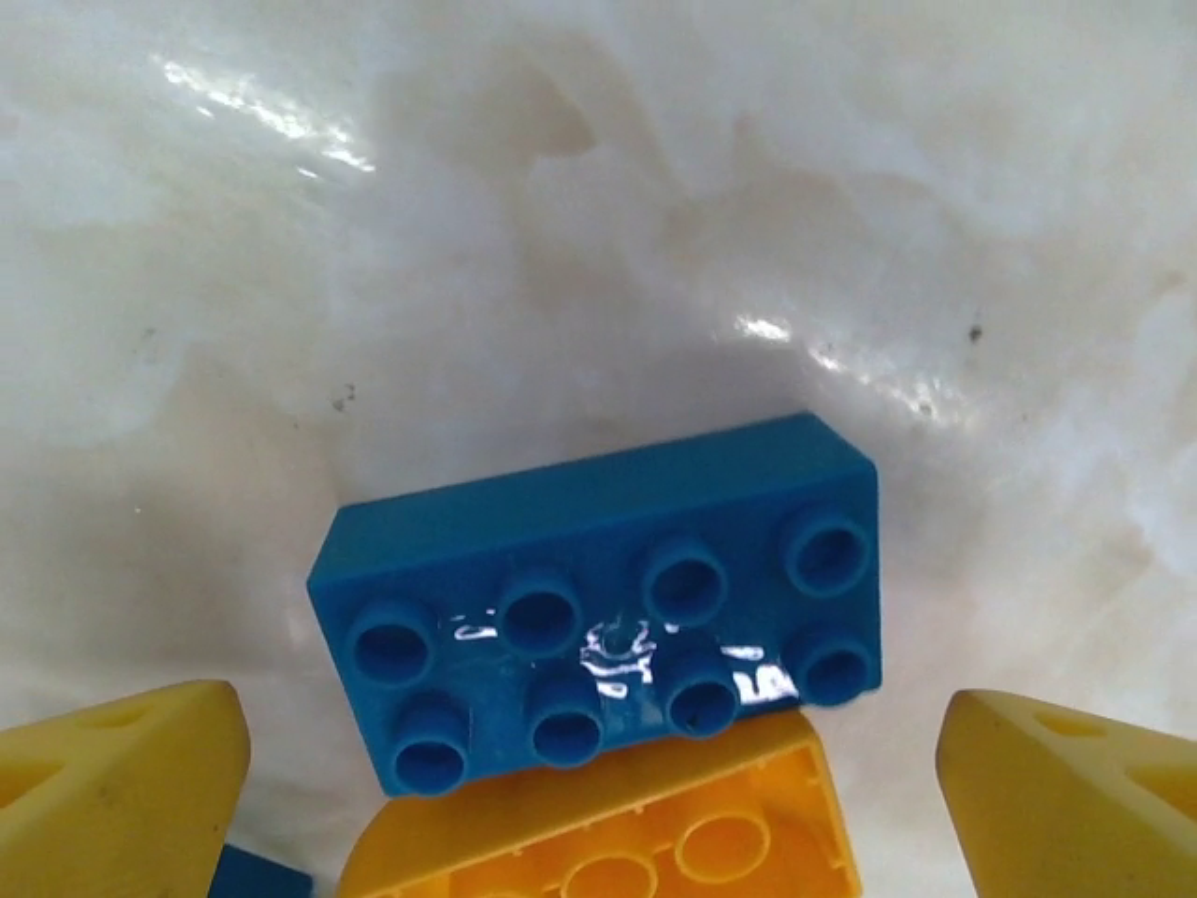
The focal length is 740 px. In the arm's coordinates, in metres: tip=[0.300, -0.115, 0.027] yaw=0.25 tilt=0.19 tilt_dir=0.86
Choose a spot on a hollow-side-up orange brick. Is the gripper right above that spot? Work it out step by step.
Hollow-side-up orange brick: pixel (620, 852)
Where the gripper would land: (592, 723)
Offset right in the image ≈ 0.003 m
Offset up in the image ≈ -0.016 m
Image right, in the arm's axes = (cos(yaw), sin(yaw)) = (cos(0.25), sin(0.25)) = (0.969, 0.247)
Image up, in the arm's axes = (-sin(yaw), cos(yaw)) = (-0.247, 0.969)
Move = offset right × image right + offset up × image up = 0.003 × (0.969, 0.247) + (-0.016) × (-0.247, 0.969) = (0.007, -0.015) m
New position = tip + move = (0.300, -0.115) + (0.007, -0.015) = (0.307, -0.130) m
Distance to move = √(0.007² + (-0.015)²) = 0.017 m
Lined up (within 0.02 m)? 0.017 < 0.02, so yes
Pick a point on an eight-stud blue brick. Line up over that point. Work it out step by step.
Eight-stud blue brick: pixel (599, 597)
Where the gripper would land: (592, 723)
Offset right in the image ≈ 0.000 m
Offset up in the image ≈ 0.022 m
Image right, in the arm's axes = (cos(yaw), sin(yaw)) = (cos(0.25), sin(0.25)) = (0.969, 0.247)
Image up, in the arm's axes = (-sin(yaw), cos(yaw)) = (-0.247, 0.969)
Move = offset right × image right + offset up × image up = 0.000 × (0.969, 0.247) + 0.022 × (-0.247, 0.969) = (-0.005, 0.021) m
New position = tip + move = (0.300, -0.115) + (-0.005, 0.021) = (0.295, -0.094) m
Distance to move = √((-0.005)² + 0.021²) = 0.022 m
Lined up before moving (within 0.02 m)? 0.022 ≥ 0.02, so no
